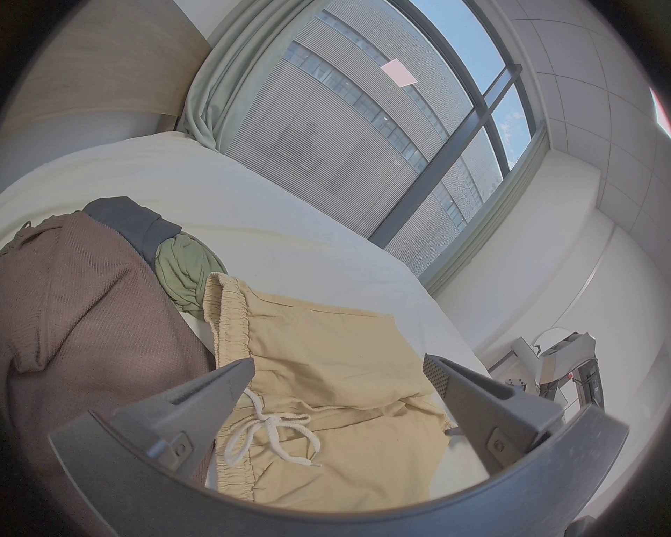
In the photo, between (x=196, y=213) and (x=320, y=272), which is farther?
(x=320, y=272)

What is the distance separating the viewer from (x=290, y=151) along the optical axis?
38.27 inches

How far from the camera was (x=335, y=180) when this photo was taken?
1170 mm

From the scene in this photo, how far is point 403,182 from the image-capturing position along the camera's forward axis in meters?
1.317

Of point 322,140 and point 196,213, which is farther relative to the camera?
point 322,140

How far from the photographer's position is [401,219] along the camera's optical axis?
4.488 ft

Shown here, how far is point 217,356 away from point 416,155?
63.38 inches

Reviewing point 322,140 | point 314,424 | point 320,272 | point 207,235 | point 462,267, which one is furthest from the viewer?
point 462,267

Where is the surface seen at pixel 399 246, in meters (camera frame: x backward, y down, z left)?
(-1.546, -0.193, -0.568)

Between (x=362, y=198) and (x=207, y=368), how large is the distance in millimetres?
1372

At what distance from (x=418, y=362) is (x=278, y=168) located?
1.197m

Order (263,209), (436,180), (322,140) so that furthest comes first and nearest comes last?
1. (436,180)
2. (322,140)
3. (263,209)

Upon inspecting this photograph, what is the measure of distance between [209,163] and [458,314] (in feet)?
7.676

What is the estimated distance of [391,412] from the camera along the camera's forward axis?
24.0 cm

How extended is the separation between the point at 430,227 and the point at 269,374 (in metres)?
1.732

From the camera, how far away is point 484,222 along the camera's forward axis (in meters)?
1.467

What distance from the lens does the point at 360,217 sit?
1413 millimetres

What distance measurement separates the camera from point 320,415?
0.581 ft

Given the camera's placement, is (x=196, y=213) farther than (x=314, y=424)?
Yes

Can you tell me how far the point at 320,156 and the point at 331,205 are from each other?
347 millimetres

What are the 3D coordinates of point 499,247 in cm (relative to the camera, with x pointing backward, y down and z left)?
(-154.5, -23.4, -179.1)

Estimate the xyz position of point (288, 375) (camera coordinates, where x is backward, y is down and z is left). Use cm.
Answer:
(-16.4, 10.8, 4.7)

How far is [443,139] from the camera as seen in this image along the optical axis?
1.151m
